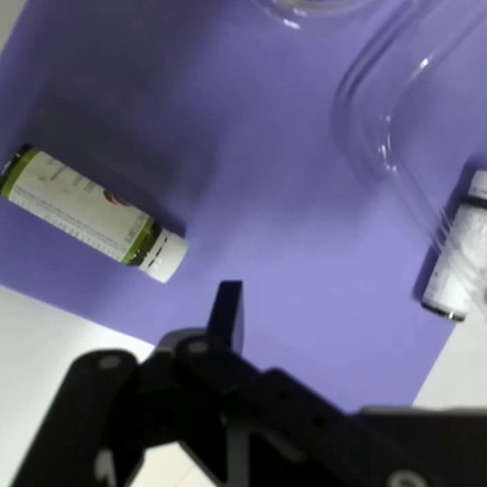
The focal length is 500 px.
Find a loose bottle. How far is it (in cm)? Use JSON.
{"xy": [90, 210], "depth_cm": 20.3}
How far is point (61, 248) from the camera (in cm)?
22.4
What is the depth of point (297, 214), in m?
0.249
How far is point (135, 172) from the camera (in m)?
0.226
